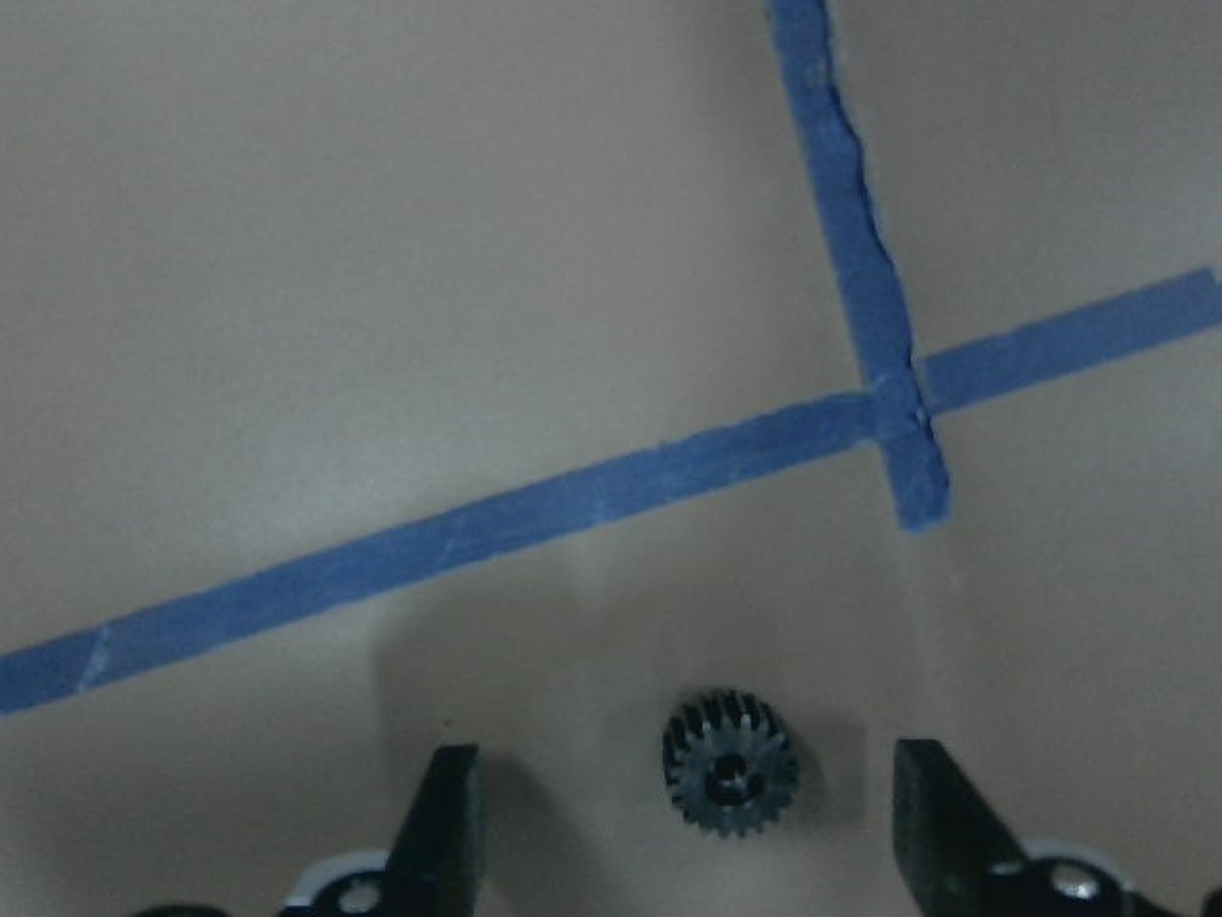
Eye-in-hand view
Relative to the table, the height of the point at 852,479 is 0.0 cm.
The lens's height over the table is 14.6 cm.
